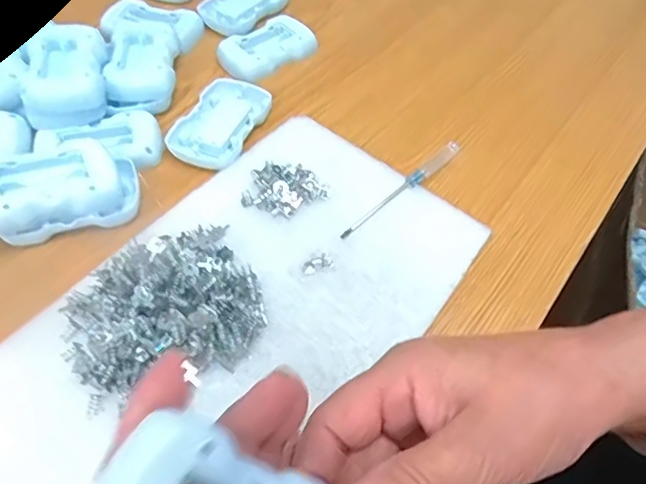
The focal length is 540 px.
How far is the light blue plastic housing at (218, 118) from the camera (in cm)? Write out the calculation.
Edge pixels: (250, 83), (187, 164)
Physical size ~ 8.2 cm
Apparent size = sqrt((250 - 187)**2 + (164 - 83)**2) = 103 px
Depth = focal length * physical size / apparent size = 540 * 8.2 / 103 = 43.0 cm
